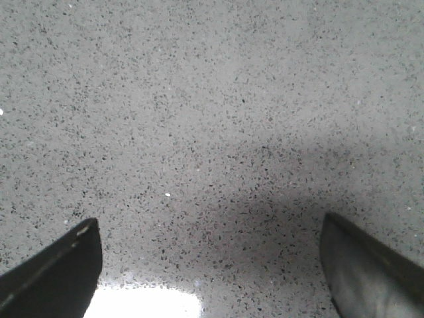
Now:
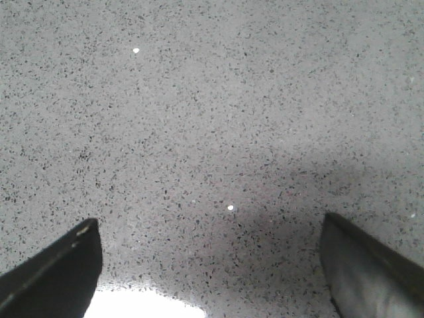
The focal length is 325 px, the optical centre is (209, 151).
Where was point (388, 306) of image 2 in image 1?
on the gripper
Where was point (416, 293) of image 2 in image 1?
on the gripper
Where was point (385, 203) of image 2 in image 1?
hidden
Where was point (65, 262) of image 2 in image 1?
on the gripper
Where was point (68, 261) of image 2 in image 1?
on the gripper
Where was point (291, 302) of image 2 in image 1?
out of view
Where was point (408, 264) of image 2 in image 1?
on the gripper
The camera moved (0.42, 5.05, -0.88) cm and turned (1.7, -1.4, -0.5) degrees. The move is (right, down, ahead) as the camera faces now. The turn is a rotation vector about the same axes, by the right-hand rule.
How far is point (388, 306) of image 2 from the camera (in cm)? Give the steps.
Same point in image 1: it moves with the camera, so can't triangulate
Estimated depth ≈ 7.8 cm
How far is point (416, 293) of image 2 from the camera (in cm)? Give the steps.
Same point in image 1: it moves with the camera, so can't triangulate
Estimated depth ≈ 6.9 cm
